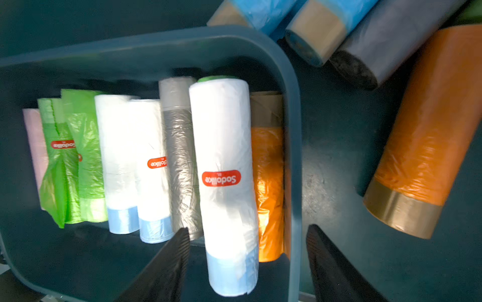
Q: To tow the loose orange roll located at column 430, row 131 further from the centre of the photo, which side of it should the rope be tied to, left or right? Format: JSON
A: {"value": "right"}
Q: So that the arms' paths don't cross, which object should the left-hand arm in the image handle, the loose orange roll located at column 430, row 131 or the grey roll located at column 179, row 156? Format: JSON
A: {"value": "the grey roll"}
